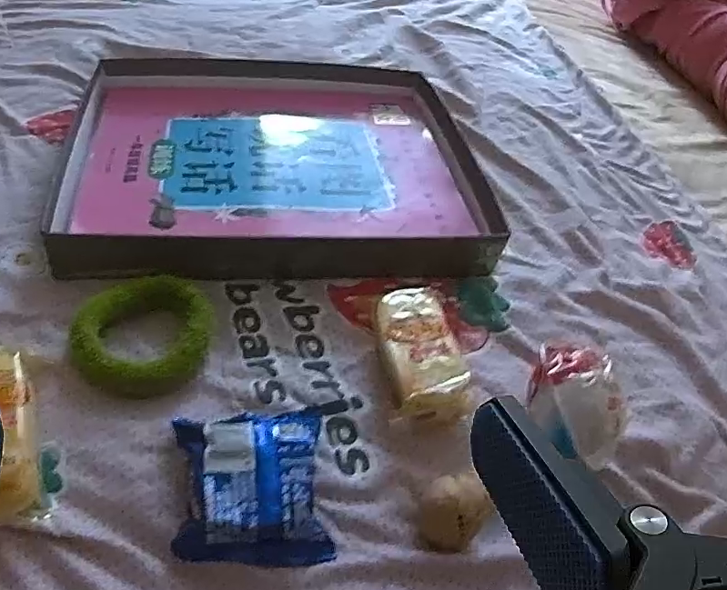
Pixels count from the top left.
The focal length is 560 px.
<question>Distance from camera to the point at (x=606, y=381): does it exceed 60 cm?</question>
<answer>No</answer>
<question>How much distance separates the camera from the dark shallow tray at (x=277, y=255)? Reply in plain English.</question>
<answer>In this image, the depth of the dark shallow tray at (x=277, y=255) is roughly 33.8 cm.</answer>
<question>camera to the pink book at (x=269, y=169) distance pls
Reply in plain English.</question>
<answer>From the lens, the pink book at (x=269, y=169) is about 41.2 cm away.</answer>
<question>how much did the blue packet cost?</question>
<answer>Can't tell from the photo.</answer>
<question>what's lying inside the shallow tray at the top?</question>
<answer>A pink book.</answer>
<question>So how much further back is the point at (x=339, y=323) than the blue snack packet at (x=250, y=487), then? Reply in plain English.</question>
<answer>The distance from the camera to the point at (x=339, y=323) minus the distance to the blue snack packet at (x=250, y=487) comes out to 10.8 cm.</answer>
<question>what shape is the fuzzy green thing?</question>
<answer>It's a ring with an open middle.</answer>
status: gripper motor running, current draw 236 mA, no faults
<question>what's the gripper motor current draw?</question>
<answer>The gripper motor is drawing 236 mA.</answer>
